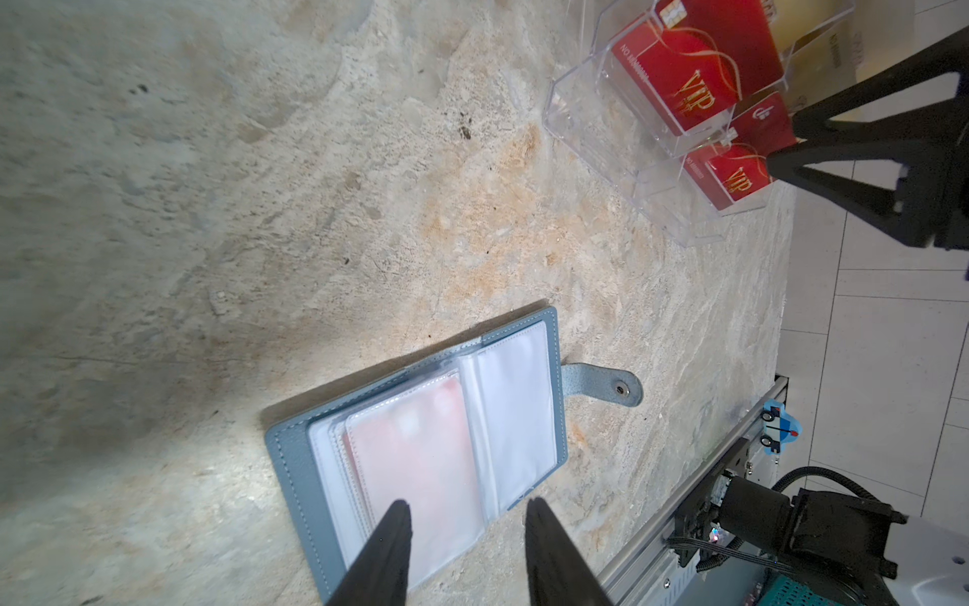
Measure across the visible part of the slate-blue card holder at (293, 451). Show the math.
Physical size: about 18.6 cm
Edge pixels: (293, 522), (639, 381)
Apparent size = sqrt((639 - 293)^2 + (522 - 381)^2) = 374 px
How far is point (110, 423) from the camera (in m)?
0.102
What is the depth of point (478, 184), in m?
0.169
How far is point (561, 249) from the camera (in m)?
0.211
